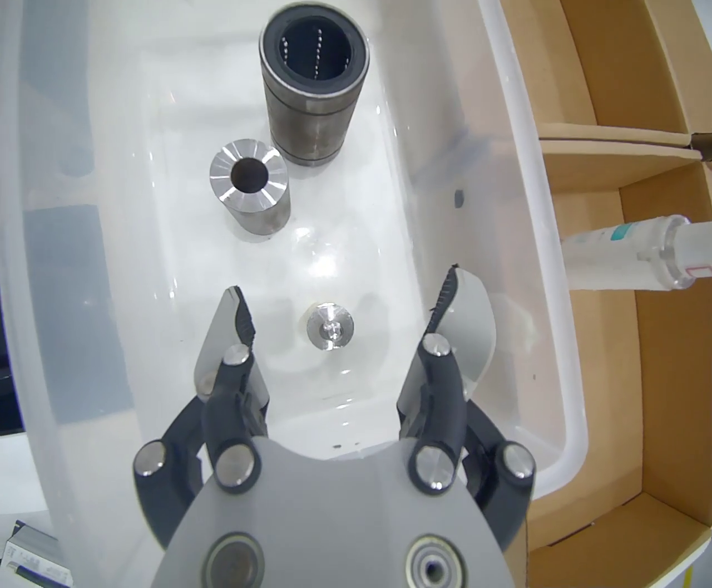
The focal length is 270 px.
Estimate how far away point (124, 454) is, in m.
0.161
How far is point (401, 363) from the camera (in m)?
0.193
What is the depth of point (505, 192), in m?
0.115
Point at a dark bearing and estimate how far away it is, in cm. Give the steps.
Pixel: (315, 106)
Edge pixels: (264, 88), (365, 77)
Size in pixels = √((365 − 264)² + (88 − 77)²) = 102 px
Real size ≈ 4.8 cm
Depth = focal length × real size ÷ size in pixels = 270 × 4.8 ÷ 102 = 12.7 cm
